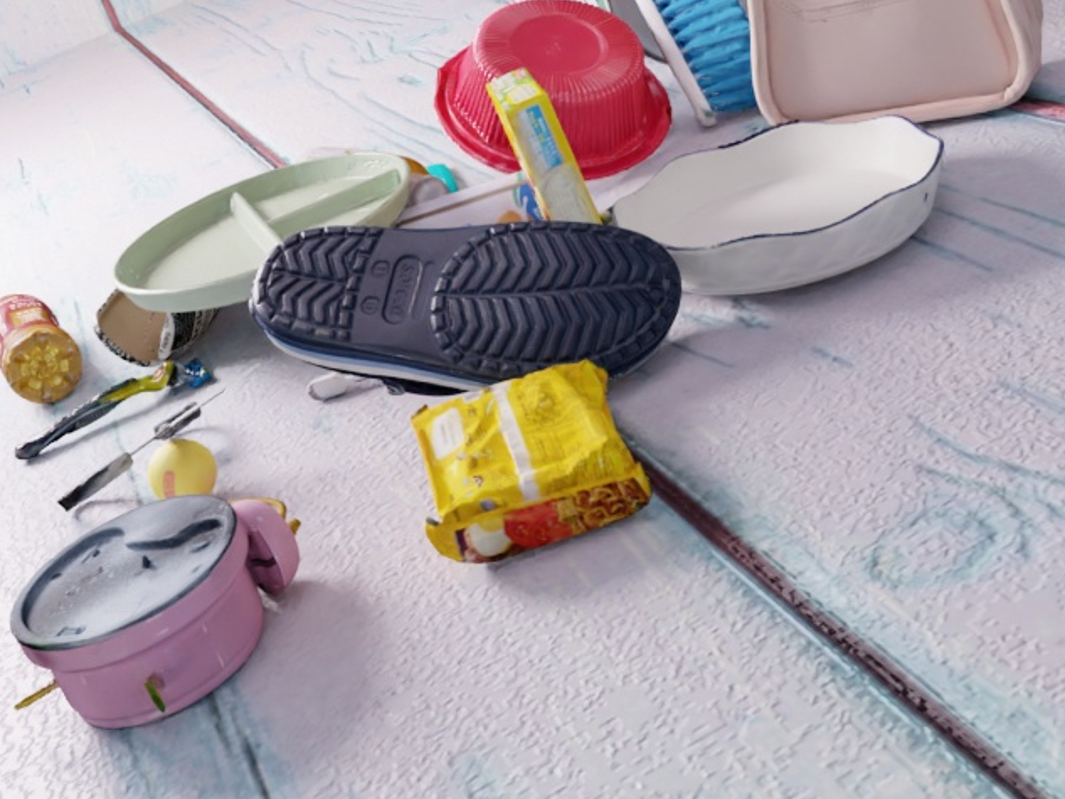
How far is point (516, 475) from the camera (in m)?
0.758
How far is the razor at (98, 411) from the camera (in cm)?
108.1
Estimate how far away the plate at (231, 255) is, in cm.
112.5
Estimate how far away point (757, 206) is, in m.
0.931
